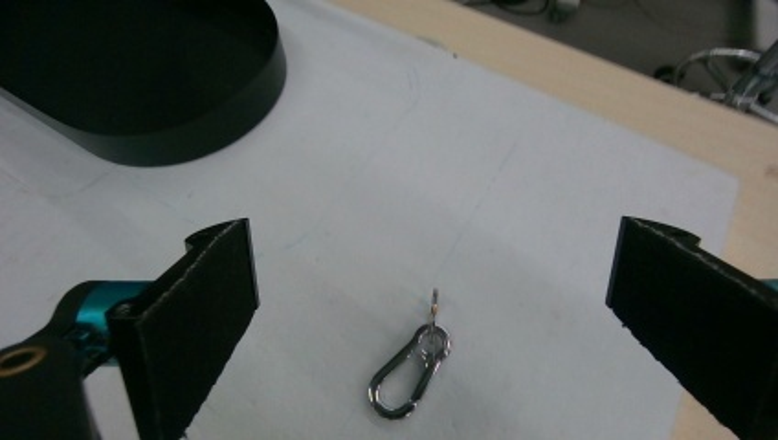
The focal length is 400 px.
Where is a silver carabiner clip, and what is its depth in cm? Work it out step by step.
Position in the image: (430, 340)
Endpoints: (379, 414), (440, 327)
Size in pixels = √((440 - 379)² + (414 - 327)²) = 106 px
Actual size ≈ 4.8 cm
Depth = focal length · actual size / size in pixels = 400 · 4.8 / 106 = 18.1 cm
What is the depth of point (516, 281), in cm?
21.0
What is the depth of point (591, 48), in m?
1.264
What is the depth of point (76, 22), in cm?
31.1
